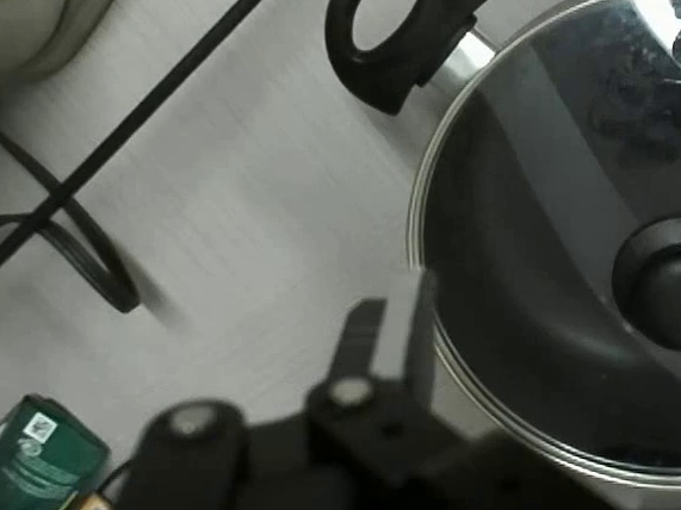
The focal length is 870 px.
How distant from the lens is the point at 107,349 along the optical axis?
2.102ft

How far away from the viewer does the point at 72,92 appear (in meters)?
0.568

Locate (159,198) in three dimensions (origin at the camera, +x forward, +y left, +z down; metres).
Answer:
(0.582, 0.111, -0.036)

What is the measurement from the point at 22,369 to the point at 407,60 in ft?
1.334

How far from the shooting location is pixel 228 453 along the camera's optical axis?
0.354 feet

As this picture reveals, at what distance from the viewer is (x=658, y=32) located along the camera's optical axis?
13.59 inches

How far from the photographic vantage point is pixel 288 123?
534 millimetres

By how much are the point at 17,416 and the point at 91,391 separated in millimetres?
50

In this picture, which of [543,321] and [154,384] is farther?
[154,384]

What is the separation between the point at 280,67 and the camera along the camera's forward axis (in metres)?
0.522

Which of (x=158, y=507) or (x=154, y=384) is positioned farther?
(x=154, y=384)

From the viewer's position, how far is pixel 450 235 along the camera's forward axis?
427 millimetres

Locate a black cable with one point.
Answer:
[217,32]

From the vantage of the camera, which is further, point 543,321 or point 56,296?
point 56,296

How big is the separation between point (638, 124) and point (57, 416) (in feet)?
1.544

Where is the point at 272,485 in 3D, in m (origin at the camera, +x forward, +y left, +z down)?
(0.114, 0.008, 0.029)

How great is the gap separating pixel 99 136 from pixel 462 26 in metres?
0.279

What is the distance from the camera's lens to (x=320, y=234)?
55.7cm
